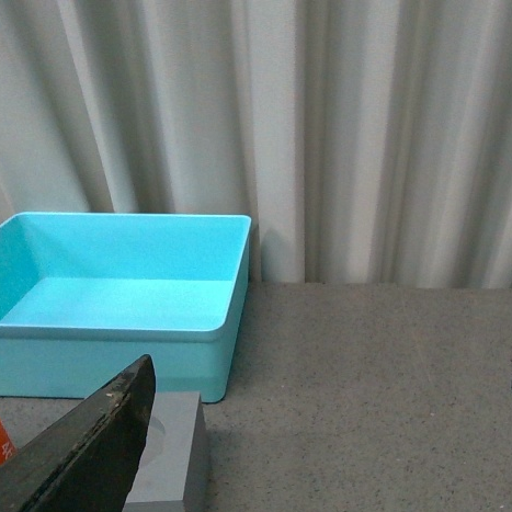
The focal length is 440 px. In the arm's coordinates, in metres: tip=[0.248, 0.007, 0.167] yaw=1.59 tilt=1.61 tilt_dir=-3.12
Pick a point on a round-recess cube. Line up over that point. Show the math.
Round-recess cube: at (170, 466)
Where the gripper would land: below the picture
Error right in the picture ≈ -0.091 m
Error up in the picture ≈ 0.114 m
Picture right, in the arm's axes = (cos(yaw), sin(yaw)) = (cos(1.59), sin(1.59)) = (-0.019, 1.000)
Picture up, in the arm's axes = (-sin(yaw), cos(yaw)) = (-1.000, -0.019)
Move = error right * picture right + error up * picture up = -0.091 * (-0.019, 1.000) + 0.114 * (-1.000, -0.019) = (-0.112, -0.093) m
Target = tip + move = (0.248, 0.007) + (-0.112, -0.093) = (0.136, -0.086) m
Distance to move = sqrt((-0.112)^2 + (-0.093)^2) = 0.146 m
Lined up to begin with (within 0.02 m)? 0.146 >= 0.02, so no
